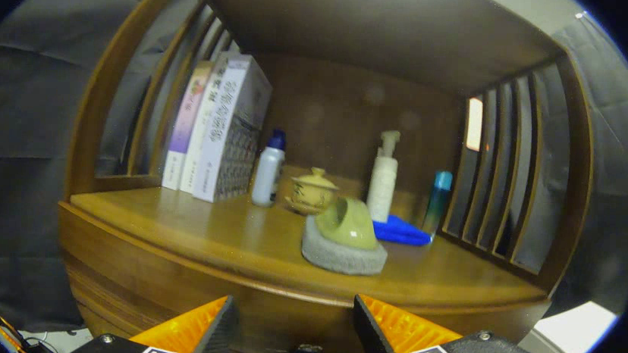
From the camera's point of view, how much farther is the teal bottle @ <438, 201> than the cabinet @ <289, 335>, in cm? Digits only.

27.3

how far away is the blue cloth @ <403, 232> from the camera in this shot
Use cm. Digits only.

33.5

Camera distance of the spot at <430, 51>, in cm? Digits only.

35.0

How much distance separates the camera from the boxes @ <218, 126>, in cm? Digits only.

31.6

Is the green scrubber @ <344, 238> in excess of 10 centimeters from the lens?

yes

What is the direct line distance between the blue cloth @ <403, 232> and the teal bottle @ <438, 201>, in cm? Digits only.

12.8

